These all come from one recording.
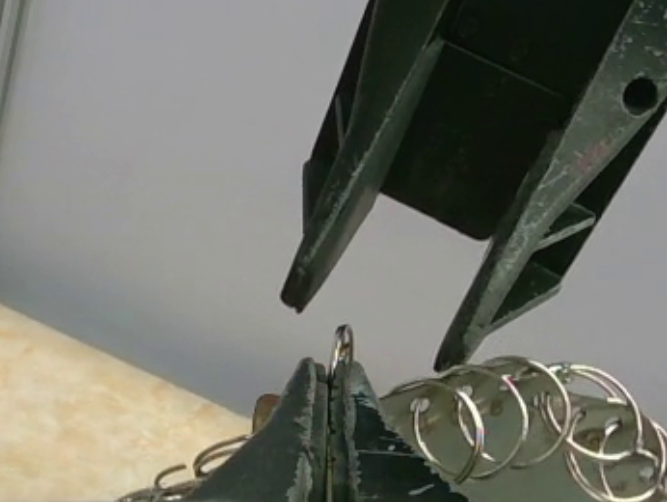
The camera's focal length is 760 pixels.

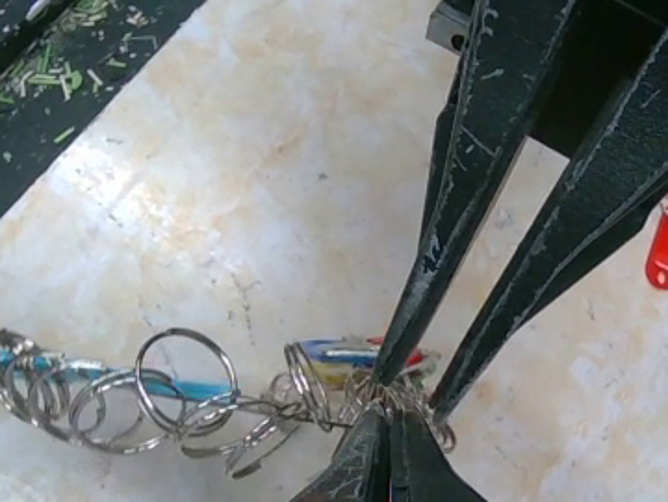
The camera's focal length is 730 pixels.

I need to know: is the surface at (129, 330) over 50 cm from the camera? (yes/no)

no

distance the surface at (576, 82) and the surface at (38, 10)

23.7 cm

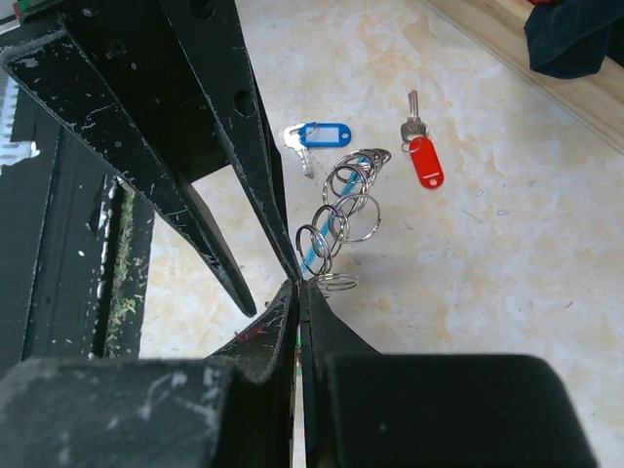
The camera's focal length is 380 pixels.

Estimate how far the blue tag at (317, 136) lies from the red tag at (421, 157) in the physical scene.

9.6 cm

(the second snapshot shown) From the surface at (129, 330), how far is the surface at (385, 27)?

17.9 cm

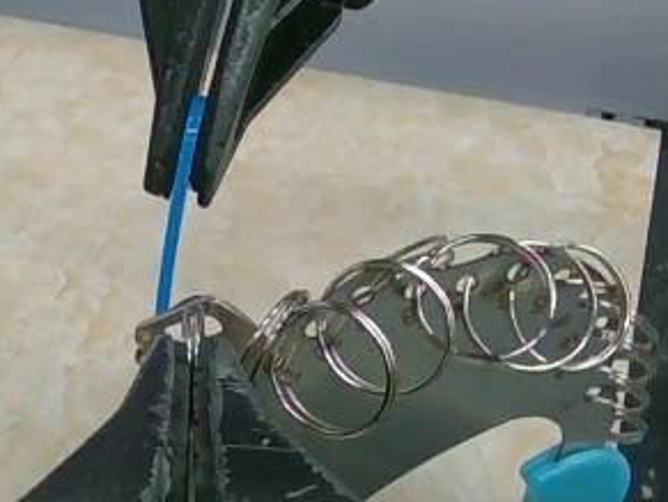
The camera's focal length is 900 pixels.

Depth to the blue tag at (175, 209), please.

17.7 cm

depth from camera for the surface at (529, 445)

44.1 cm

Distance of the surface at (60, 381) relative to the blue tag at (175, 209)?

30.7 cm

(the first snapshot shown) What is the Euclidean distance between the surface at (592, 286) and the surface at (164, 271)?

44.3 cm

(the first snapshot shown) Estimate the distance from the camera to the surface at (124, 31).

78.9 cm

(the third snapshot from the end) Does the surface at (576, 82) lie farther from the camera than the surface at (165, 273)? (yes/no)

no

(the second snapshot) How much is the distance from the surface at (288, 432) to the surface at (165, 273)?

8.5 cm

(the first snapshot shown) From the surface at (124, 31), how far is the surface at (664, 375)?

63.7 cm

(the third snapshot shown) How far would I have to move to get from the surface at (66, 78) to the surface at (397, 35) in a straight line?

33.2 cm

